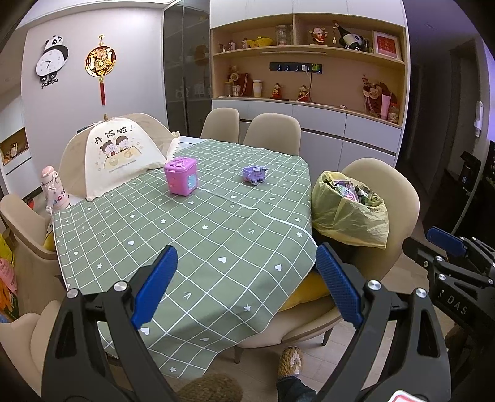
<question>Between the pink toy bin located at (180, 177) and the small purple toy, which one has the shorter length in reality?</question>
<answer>The small purple toy</answer>
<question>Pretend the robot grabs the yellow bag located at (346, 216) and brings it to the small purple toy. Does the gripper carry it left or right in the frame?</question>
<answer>Left</answer>
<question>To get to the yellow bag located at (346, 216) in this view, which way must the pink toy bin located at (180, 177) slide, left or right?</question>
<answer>Right</answer>
